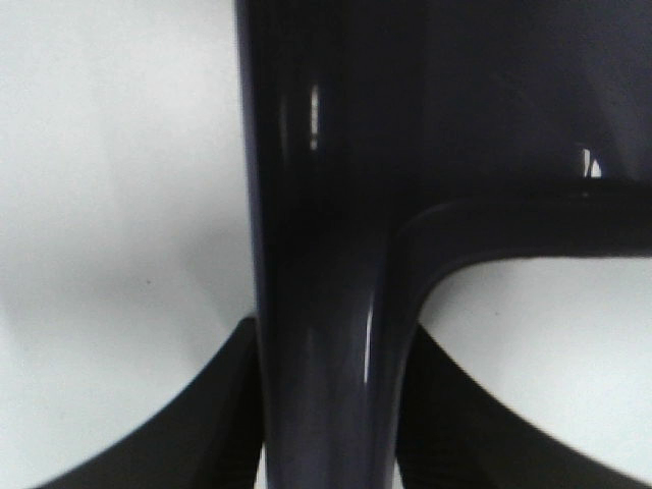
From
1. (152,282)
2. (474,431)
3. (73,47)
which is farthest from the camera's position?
(152,282)

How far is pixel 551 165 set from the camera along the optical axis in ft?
0.390

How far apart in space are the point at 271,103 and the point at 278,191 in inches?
0.80

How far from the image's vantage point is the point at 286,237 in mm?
123

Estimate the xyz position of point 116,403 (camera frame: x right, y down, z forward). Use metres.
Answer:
(-0.057, 0.050, 0.139)

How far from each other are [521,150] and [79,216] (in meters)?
0.102

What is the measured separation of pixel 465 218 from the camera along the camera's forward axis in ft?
0.408

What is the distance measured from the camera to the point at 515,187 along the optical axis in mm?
121

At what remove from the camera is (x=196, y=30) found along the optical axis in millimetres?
98

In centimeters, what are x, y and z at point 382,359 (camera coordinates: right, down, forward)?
(1.5, 3.5, 12.8)

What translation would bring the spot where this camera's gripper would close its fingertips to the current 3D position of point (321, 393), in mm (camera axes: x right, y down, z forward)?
(-1, 12, 7)

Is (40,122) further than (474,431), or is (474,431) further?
(40,122)

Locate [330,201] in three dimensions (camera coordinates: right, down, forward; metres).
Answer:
(0.002, -0.005, 0.121)

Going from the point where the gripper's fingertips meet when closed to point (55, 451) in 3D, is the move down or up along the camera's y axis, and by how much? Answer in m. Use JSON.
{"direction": "down", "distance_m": 0.034}

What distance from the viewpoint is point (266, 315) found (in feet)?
0.424

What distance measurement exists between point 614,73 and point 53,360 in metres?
0.152

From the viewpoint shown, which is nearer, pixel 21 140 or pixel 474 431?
pixel 474 431

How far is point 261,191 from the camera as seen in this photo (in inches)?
4.68

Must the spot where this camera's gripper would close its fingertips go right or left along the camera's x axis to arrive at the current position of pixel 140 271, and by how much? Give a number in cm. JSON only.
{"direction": "left", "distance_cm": 4.4}

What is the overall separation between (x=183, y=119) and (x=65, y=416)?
0.093 metres

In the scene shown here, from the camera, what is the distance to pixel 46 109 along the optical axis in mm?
104

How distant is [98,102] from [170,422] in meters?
0.066

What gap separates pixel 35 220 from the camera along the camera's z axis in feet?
0.375

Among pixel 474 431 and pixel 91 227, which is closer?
pixel 474 431

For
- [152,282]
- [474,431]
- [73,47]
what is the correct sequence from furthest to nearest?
[152,282], [73,47], [474,431]

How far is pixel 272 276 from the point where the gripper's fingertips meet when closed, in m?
0.023
